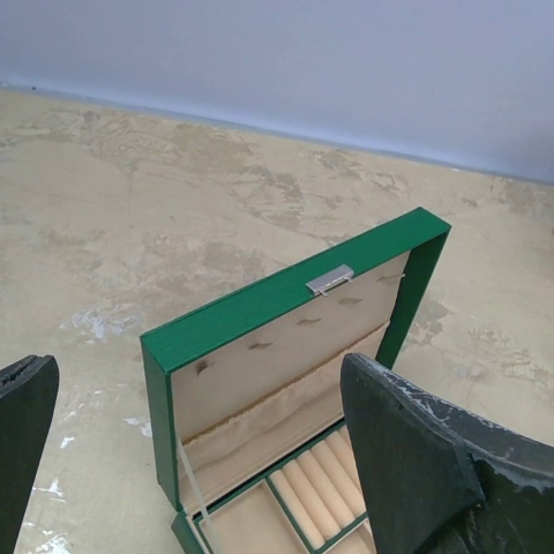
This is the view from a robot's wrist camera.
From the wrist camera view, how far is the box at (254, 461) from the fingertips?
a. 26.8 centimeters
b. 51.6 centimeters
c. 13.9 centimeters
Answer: a. 26.8 centimeters
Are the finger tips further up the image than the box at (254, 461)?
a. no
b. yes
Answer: b. yes
